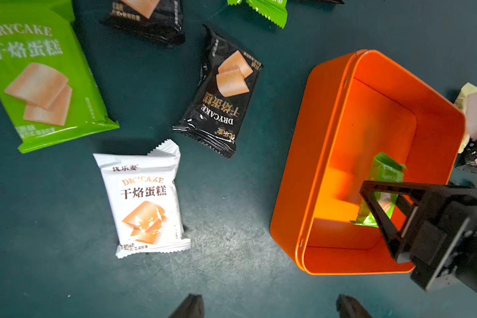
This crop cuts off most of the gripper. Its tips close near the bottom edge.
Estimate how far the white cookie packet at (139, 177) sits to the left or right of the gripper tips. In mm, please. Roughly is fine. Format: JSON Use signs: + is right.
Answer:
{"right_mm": -94}
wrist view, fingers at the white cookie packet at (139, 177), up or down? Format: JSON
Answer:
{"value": "up"}
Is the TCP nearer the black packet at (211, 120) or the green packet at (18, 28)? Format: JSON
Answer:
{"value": "black packet"}
